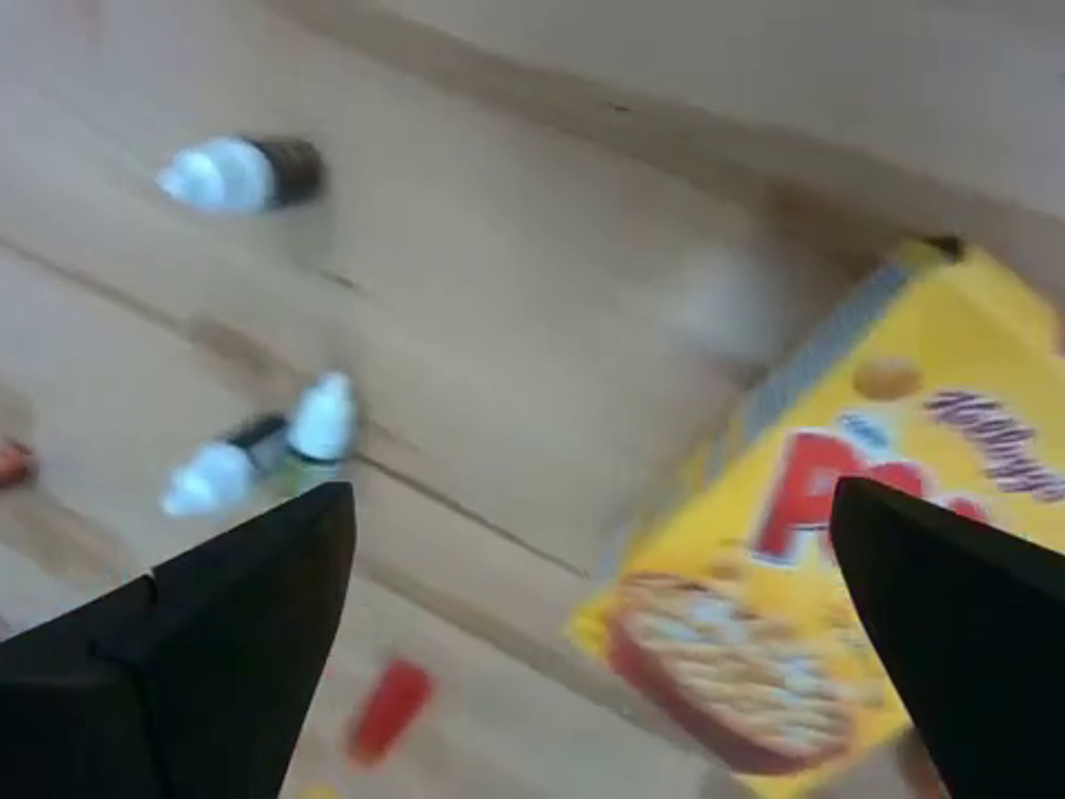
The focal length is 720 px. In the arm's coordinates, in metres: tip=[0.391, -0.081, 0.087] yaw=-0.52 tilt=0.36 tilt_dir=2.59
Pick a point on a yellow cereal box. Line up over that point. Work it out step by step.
Yellow cereal box: at (955, 391)
Where the gripper would land: (707, 352)
Gap right in the picture: about 0.053 m
Gap up in the picture: about 0.008 m (measured in the arm's xy plane; from this camera angle, the point appears below the landing spot)
Picture right, in the arm's axes = (cos(yaw), sin(yaw)) = (cos(-0.52), sin(-0.52)) = (0.868, -0.497)
Picture up, in the arm's axes = (-sin(yaw), cos(yaw)) = (0.497, 0.868)
Move = gap right * picture right + gap up * picture up = 0.053 * (0.868, -0.497) + 0.008 * (0.497, 0.868) = (0.050, -0.019) m
Target = tip + move = (0.391, -0.081) + (0.050, -0.019) = (0.441, -0.100) m
Length of the move = sqrt(0.050^2 + (-0.019)^2) = 0.053 m
Lined up to begin with (within 0.02 m)? 0.053 >= 0.02, so no
